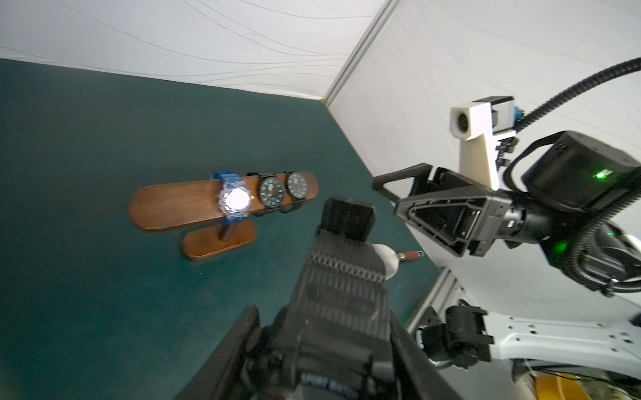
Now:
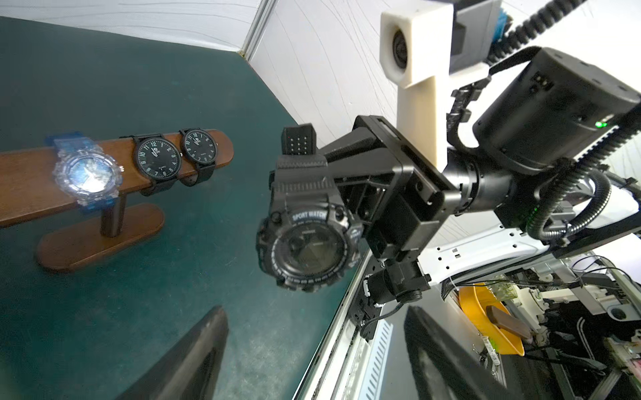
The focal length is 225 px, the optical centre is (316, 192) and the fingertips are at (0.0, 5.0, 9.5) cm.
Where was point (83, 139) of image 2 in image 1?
[235, 176]
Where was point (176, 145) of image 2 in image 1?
[283, 183]
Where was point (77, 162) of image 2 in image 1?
[232, 191]
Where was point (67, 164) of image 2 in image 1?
[226, 192]
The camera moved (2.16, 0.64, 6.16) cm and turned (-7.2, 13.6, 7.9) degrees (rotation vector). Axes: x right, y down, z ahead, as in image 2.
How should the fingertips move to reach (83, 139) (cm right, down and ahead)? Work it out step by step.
Same point in image 1: (235, 176)
Lens distortion: small
With the camera's turn undone = (235, 176) rotated by (7.2, -13.6, -7.9) degrees = (162, 160)
Shift in x = 162 - 83 = 79 px
Pixels from centre = 162 - 316 = -154 px
Depth = (focal length * move right - pixels from centre * move ahead) / shift = (225 * 2.16 - (-154) * 6.16) / 79 = (486 - (-948.64)) / 79 = 1434.64 / 79 = 18.2 cm
Right of the camera ~ -18.9 cm
Down from the camera ~ -4.0 cm
From the fingertips = (right, down, depth) - fingertips = (-18.9, -4.0, 18.2) - (0.0, 5.0, 9.5) = (-18.9, -9.0, 8.7) cm
Between the fingers? no
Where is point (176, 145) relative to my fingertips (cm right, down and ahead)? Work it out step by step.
Same point in image 1: (283, 183)
Lens distortion: small
With the camera's turn undone = (283, 183) rotated by (7.2, -13.6, -7.9) degrees = (222, 162)
Shift in x = 222 - 176 = 46 px
Pixels from centre = 222 - 316 = -94 px
Depth = (focal length * move right - pixels from centre * move ahead) / shift = (225 * 2.16 - (-94) * 6.16) / 46 = (486 - (-579.04)) / 46 = 1065.04 / 46 = 23.2 cm
Right of the camera ~ -14.4 cm
Down from the camera ~ -4.5 cm
From the fingertips = (right, down, depth) - fingertips = (-14.4, -4.5, 23.2) - (0.0, 5.0, 9.5) = (-14.4, -9.5, 13.7) cm
Between the fingers? no
